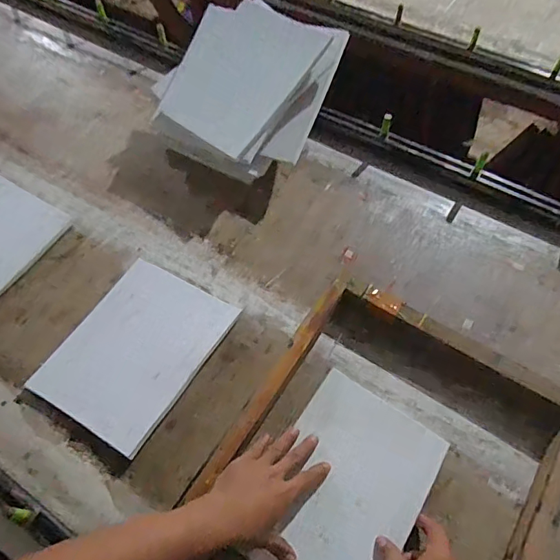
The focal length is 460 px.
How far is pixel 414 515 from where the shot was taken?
584mm

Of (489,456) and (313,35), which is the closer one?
(489,456)

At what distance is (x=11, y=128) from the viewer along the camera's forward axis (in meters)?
0.932

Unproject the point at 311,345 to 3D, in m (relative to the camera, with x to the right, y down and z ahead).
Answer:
(0.047, 0.100, 0.700)

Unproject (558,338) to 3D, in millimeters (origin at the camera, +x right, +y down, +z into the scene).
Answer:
(432, 90, 724)

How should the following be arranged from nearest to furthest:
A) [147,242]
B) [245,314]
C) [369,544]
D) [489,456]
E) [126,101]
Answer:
[369,544] < [489,456] < [245,314] < [147,242] < [126,101]

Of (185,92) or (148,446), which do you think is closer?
(148,446)

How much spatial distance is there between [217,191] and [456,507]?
633 millimetres

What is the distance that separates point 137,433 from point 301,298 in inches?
12.83

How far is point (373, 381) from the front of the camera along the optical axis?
69.1cm

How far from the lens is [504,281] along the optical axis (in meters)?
0.775

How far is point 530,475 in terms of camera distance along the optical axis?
615mm

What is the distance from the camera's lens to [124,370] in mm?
705

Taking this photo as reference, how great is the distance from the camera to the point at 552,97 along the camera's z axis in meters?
1.031

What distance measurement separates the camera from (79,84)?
3.254 ft

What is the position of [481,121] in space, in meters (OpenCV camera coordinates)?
(0.881, -0.693, 2.038)

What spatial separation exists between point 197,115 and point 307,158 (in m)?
0.225

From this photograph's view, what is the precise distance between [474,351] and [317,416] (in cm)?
24.3

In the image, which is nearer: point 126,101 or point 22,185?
point 22,185

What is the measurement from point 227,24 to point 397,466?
79.3 centimetres

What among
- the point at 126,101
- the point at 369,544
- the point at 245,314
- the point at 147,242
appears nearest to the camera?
the point at 369,544

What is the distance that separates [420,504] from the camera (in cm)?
58.9

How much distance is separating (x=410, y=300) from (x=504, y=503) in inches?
12.24
